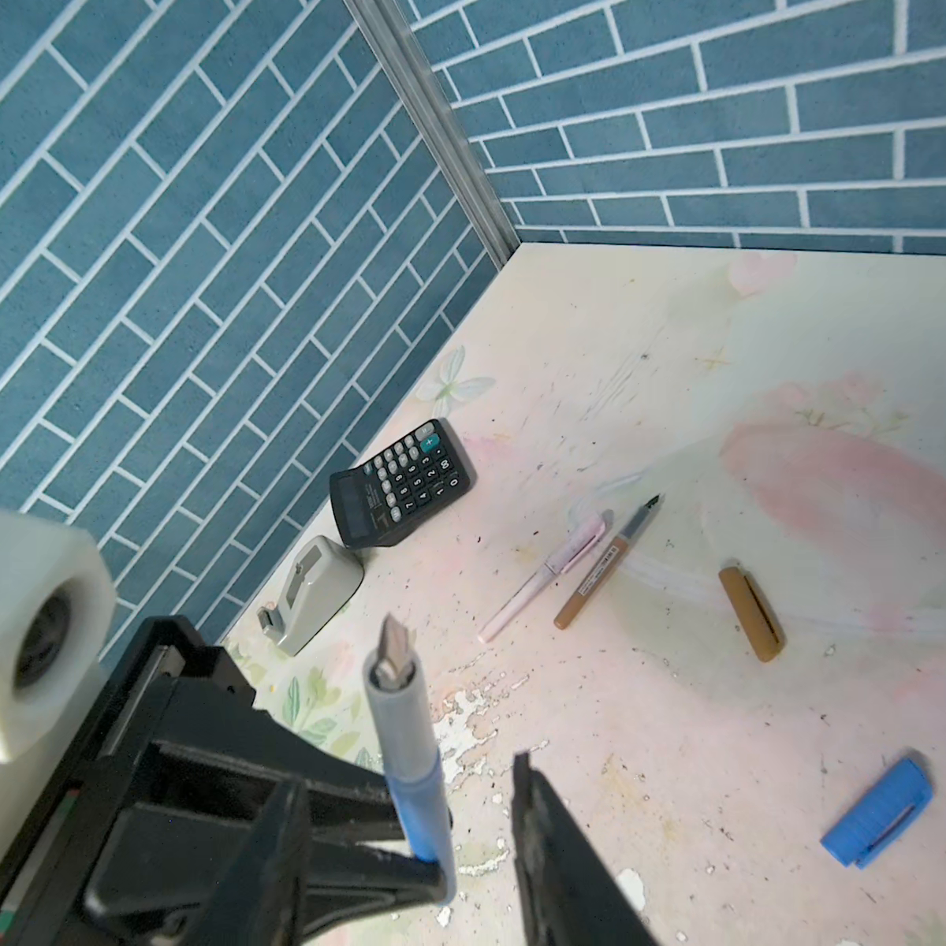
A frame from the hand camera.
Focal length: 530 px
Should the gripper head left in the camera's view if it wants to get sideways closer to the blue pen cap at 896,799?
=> no
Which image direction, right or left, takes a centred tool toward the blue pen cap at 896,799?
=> right
